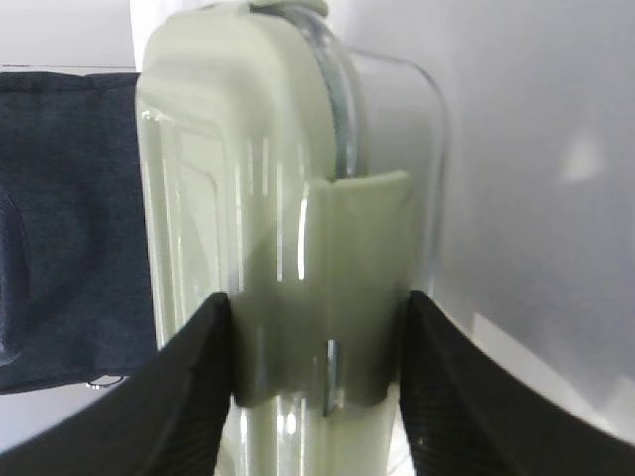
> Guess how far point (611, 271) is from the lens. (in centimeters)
The camera is 10.0 centimeters from point (611, 271).
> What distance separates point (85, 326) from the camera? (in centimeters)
33.2 centimeters, roughly.
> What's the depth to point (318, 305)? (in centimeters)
9.3 centimeters or so.
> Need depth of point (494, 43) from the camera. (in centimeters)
About 12.0 centimeters from the camera.
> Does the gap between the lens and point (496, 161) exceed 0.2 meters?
no
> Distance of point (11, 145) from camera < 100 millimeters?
no
